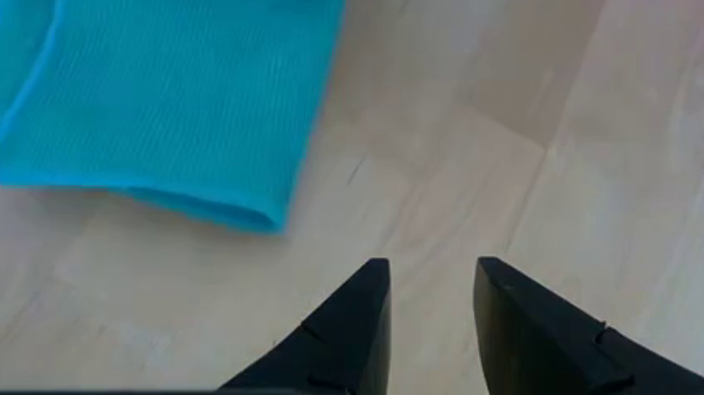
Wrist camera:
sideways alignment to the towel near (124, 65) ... Left by 10.6 cm
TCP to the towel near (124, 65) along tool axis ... 11.0 cm
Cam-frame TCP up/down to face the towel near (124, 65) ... Up
